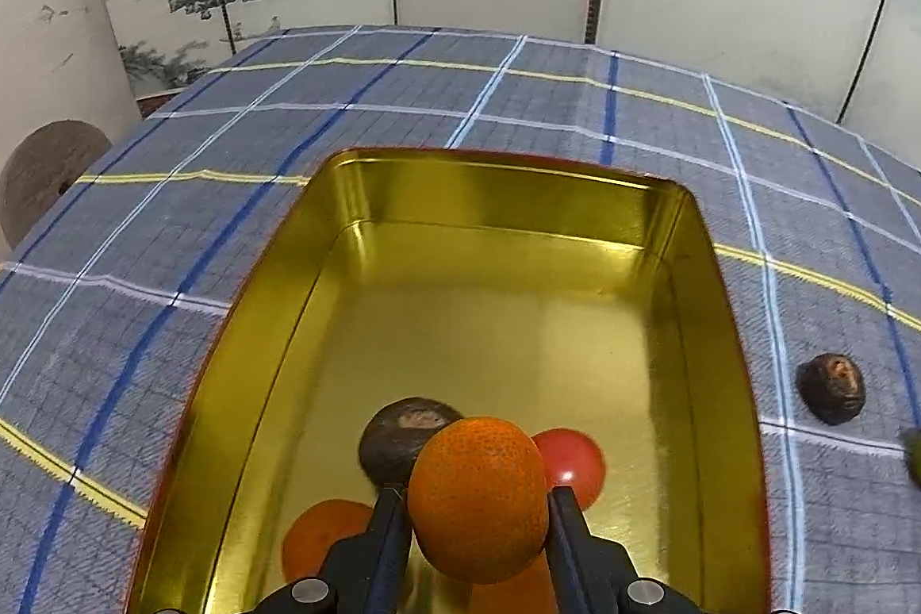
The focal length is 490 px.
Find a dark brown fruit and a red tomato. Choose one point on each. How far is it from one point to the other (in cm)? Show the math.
Dark brown fruit: at (400, 430), depth: about 15.9 cm
Red tomato: at (572, 455), depth: about 15.3 cm
Gap in the image plane: about 5.6 cm
Depth gap = 15.9 - 15.3 = 0.6 cm
Total distance = sqrt(gap in the image plane^2 + depth gap^2) = sqrt(5.6^2 + 0.6^2) = 5.6 cm
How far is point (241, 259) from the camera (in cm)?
24.3
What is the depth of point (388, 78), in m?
0.380
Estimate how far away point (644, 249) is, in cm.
24.4
